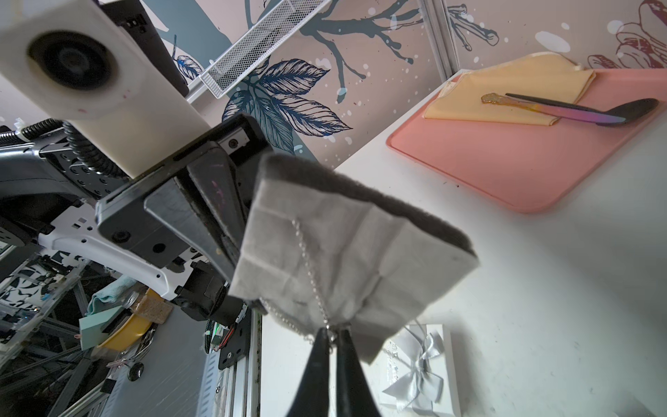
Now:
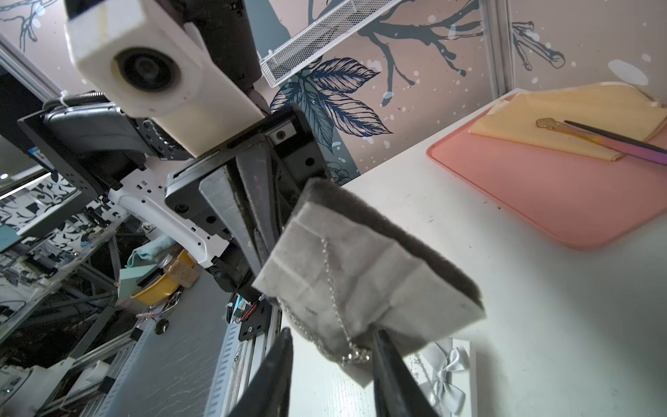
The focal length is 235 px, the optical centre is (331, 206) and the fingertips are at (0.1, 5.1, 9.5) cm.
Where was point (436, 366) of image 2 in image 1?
[412, 356]
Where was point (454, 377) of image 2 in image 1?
[431, 364]
